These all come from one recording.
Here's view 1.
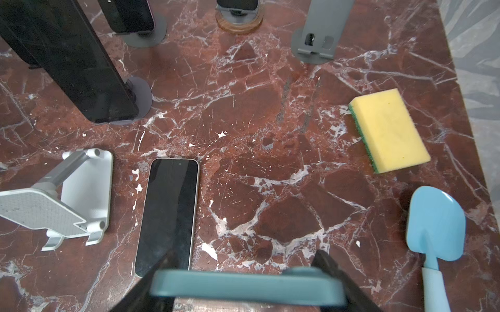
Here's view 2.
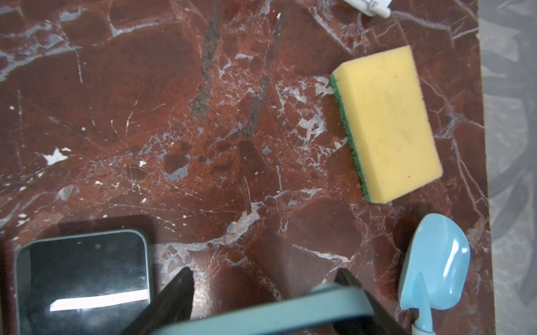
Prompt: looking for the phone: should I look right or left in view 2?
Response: left

